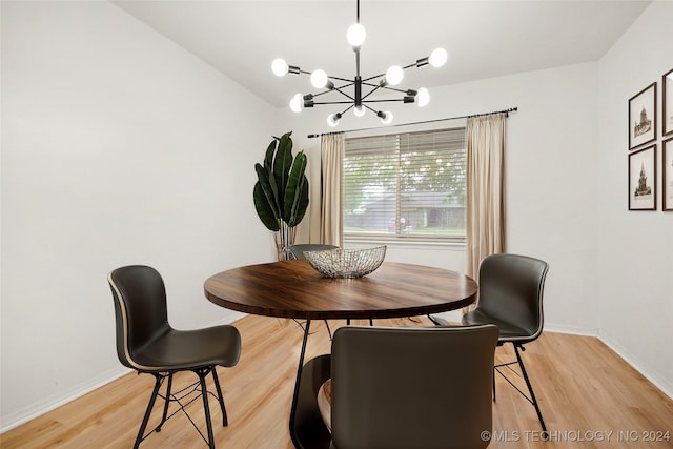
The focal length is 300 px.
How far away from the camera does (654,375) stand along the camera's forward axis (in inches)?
79.7

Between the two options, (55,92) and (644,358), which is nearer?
(55,92)

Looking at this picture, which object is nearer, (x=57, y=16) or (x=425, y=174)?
(x=57, y=16)

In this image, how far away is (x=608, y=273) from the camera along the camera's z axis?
2697 mm

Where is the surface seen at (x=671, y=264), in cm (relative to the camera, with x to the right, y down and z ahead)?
(209, 25, 189)

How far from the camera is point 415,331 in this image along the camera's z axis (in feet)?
2.30

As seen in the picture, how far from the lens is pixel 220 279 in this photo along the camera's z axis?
1505 mm

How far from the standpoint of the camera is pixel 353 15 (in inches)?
85.0

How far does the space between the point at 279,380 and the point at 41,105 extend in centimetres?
223

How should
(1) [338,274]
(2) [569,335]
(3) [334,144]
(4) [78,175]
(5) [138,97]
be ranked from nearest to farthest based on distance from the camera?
1. (1) [338,274]
2. (4) [78,175]
3. (5) [138,97]
4. (2) [569,335]
5. (3) [334,144]

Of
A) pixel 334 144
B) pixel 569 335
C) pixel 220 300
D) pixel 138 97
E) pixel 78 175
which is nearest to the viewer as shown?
pixel 220 300

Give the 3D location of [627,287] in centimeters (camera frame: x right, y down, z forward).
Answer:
(230, 50, 239)

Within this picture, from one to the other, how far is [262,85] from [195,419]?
3.18 metres

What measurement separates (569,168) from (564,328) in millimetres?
1560

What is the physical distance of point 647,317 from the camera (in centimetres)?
213

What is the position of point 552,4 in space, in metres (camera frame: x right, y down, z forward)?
(1.48, -1.50, 2.06)

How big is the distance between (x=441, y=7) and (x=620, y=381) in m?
2.84

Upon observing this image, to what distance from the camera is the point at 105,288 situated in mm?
2061

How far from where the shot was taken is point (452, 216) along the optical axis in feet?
11.1

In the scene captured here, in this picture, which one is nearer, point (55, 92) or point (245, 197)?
point (55, 92)

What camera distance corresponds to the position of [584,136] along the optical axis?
9.37 feet

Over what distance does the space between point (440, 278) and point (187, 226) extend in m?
2.25

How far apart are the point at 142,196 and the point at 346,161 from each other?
2.34m
